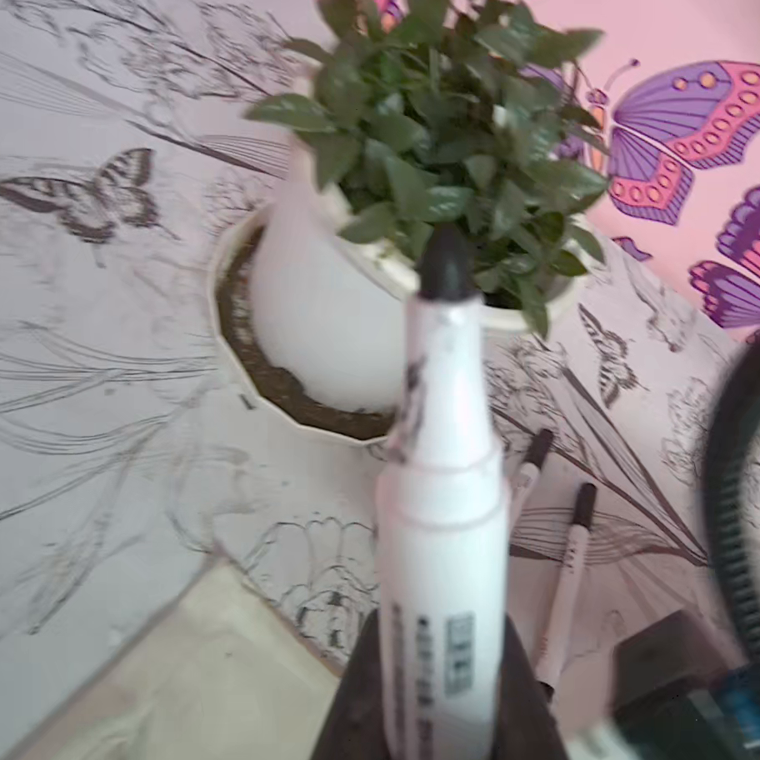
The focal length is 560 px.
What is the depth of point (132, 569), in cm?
25.2
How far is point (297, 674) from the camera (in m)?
0.261
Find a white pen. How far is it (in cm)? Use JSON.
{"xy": [437, 747], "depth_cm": 6.0}
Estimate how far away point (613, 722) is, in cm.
13.3
